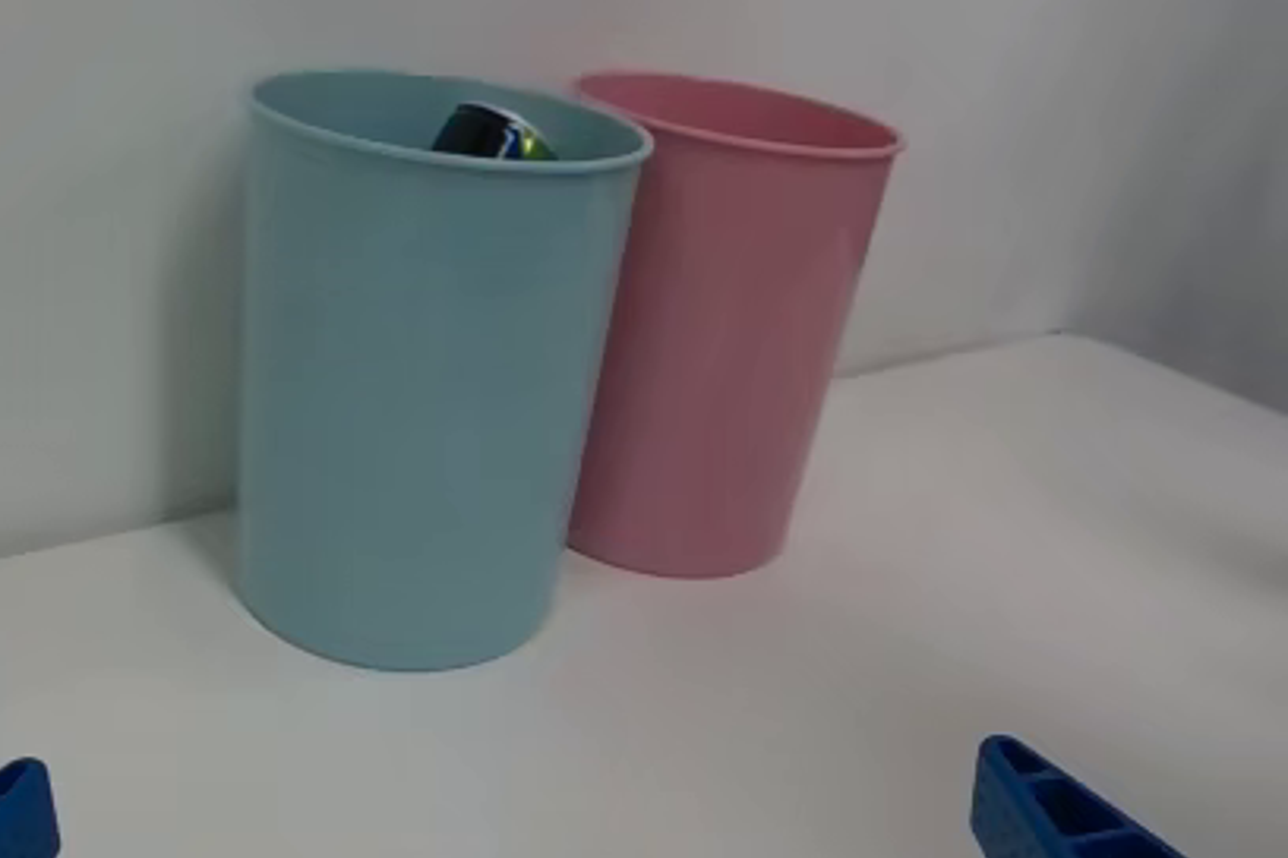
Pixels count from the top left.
Am I right that the light blue bin is wider than 8 cm? Return a boolean.
true

How long is the light blue bin please?
26.4 cm

